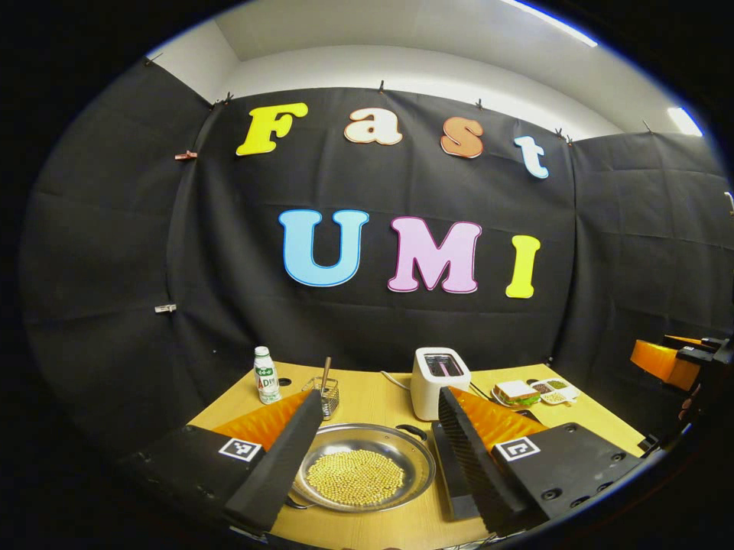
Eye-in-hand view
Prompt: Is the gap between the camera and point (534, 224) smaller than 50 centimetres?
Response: no

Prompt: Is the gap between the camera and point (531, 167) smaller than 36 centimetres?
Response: no

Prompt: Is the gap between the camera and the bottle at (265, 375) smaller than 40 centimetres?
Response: no

